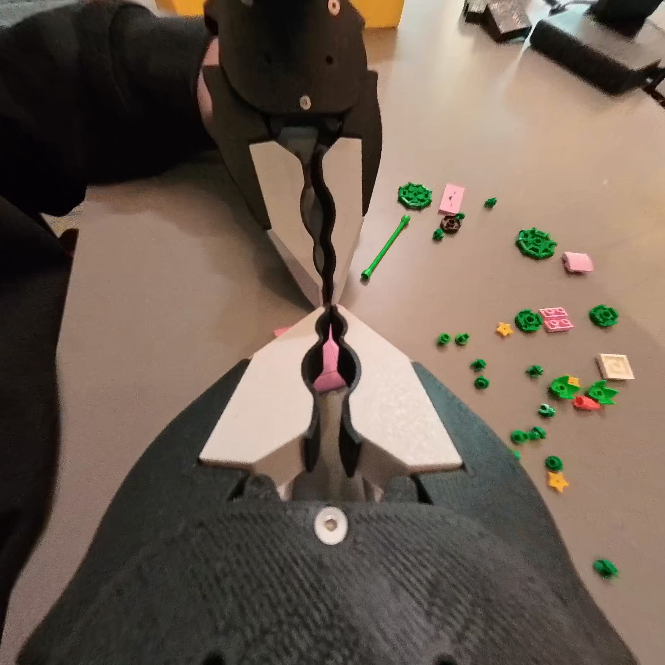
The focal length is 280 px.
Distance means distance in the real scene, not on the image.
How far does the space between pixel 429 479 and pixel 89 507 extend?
18.2 centimetres

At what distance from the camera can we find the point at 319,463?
0.16 metres

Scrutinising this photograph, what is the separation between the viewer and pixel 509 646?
3.8cm

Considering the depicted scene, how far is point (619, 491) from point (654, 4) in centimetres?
61.5

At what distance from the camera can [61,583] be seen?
0.13 metres

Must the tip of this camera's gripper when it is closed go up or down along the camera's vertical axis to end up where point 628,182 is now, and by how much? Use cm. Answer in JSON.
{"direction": "up", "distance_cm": 12.2}

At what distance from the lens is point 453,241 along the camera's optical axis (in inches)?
8.78

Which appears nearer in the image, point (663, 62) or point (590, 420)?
point (590, 420)

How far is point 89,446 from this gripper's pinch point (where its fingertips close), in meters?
0.16

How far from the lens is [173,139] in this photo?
231 millimetres

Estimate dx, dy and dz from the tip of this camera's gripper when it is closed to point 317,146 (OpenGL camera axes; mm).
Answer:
(-9, 99, -18)

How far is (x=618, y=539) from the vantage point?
145 mm

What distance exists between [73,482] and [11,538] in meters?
0.03

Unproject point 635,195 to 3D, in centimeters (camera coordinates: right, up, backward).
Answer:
(26.9, 12.1, -24.7)

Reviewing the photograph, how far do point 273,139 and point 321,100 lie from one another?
1.20 inches

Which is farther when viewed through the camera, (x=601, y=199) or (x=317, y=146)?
(x=601, y=199)

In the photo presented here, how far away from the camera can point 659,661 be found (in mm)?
126

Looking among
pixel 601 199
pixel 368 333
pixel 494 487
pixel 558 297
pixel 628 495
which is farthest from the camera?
pixel 601 199

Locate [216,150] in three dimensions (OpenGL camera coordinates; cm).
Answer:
(-10.9, 17.1, -26.2)

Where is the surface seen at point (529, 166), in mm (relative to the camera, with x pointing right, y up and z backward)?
(183, 155, -260)

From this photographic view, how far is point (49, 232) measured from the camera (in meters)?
0.21

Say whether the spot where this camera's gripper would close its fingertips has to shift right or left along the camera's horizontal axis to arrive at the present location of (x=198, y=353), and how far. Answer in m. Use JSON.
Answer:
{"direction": "left", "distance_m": 0.087}

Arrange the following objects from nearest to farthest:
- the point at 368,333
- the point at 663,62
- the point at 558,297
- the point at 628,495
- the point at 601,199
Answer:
the point at 368,333, the point at 628,495, the point at 558,297, the point at 601,199, the point at 663,62

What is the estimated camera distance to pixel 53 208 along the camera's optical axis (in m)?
0.25

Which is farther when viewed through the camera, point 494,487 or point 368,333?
point 368,333

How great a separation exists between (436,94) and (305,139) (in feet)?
0.77

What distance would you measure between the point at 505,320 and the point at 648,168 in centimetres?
23.5
